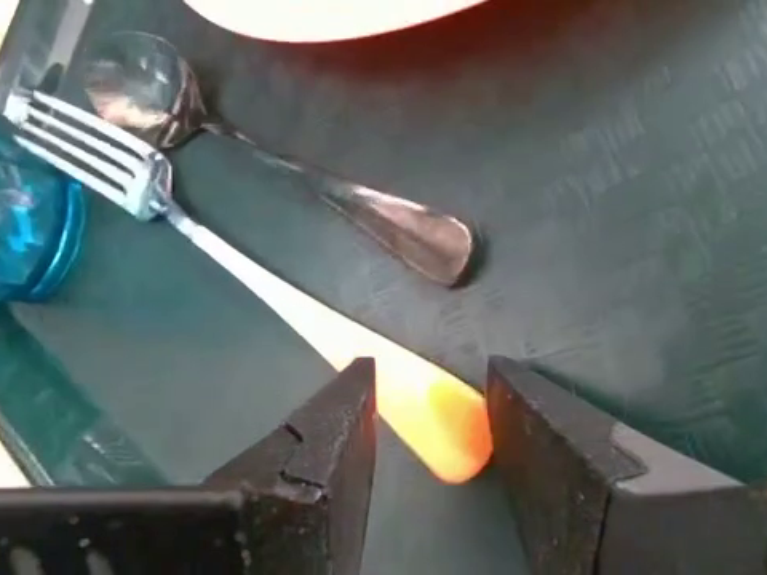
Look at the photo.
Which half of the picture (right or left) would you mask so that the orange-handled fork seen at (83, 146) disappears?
Left.
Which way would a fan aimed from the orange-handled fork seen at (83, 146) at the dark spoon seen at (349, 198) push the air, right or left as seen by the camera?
Right.
